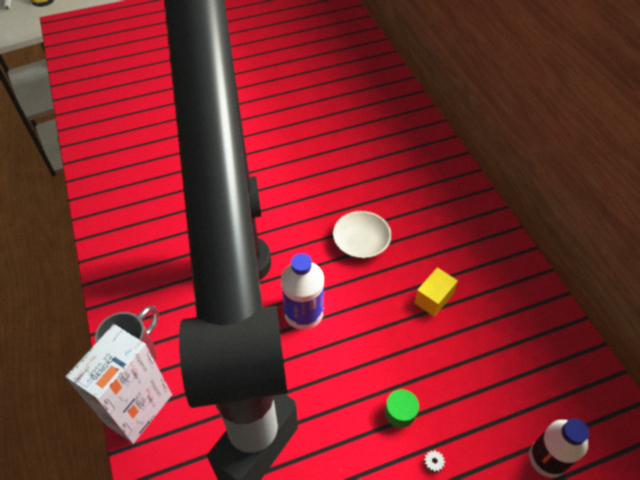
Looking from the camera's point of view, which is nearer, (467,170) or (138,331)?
(138,331)

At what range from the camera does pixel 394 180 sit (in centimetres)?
115.9

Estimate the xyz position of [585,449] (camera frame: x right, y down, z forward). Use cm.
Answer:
(34.1, 26.9, 76.7)

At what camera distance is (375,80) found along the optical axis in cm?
133.6

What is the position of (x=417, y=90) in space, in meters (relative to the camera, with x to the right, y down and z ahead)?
(0.215, -0.329, 1.316)

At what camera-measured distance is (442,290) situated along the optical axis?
96.2cm

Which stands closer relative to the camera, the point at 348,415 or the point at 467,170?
the point at 348,415

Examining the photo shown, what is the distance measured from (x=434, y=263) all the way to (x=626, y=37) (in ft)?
1.47

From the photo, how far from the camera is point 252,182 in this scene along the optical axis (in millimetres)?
878

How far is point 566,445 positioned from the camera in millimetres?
759

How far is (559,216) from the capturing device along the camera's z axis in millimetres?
1068

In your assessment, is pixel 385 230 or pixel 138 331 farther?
pixel 385 230

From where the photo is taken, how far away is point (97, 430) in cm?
155.6

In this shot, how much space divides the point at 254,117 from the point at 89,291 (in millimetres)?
498

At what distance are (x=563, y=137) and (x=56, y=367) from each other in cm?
141.9

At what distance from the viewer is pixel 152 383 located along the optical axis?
82.9cm
